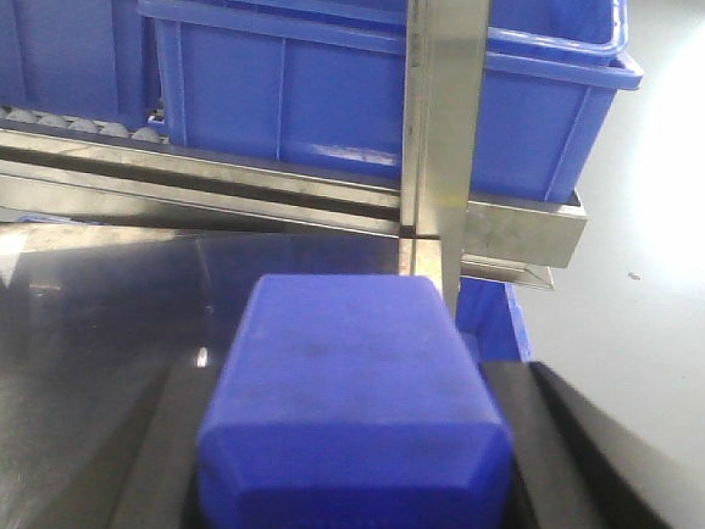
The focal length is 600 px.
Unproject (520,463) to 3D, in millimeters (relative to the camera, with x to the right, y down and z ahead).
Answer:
(23, 28, 85)

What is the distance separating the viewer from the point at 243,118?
2.050ft

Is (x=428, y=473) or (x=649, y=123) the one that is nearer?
(x=428, y=473)

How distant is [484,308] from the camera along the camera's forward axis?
1239 mm

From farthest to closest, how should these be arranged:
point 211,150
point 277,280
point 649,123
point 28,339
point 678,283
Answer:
point 649,123 > point 678,283 > point 211,150 > point 28,339 > point 277,280

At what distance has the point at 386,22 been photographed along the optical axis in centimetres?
55.1

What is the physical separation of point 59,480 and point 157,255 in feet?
0.810

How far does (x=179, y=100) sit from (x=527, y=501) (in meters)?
0.608

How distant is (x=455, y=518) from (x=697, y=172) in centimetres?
252.3

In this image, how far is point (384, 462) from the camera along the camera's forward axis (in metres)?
0.076

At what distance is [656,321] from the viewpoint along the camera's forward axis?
159.8cm

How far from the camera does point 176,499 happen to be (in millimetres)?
77

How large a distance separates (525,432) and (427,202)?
0.499 meters

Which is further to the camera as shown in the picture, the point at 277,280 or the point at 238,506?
the point at 277,280

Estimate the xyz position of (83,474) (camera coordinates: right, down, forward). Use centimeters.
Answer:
(-3.7, 2.9, 8.4)

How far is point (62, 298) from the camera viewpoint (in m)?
0.521

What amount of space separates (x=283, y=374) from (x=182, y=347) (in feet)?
1.329

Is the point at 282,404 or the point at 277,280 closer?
the point at 282,404

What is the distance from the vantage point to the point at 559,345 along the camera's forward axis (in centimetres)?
152.3

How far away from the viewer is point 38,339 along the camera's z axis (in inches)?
18.84

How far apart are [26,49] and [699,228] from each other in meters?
1.958

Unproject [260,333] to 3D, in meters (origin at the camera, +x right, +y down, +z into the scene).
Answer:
(-0.015, 0.011, 0.101)

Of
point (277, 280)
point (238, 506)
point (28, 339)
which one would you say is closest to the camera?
point (238, 506)
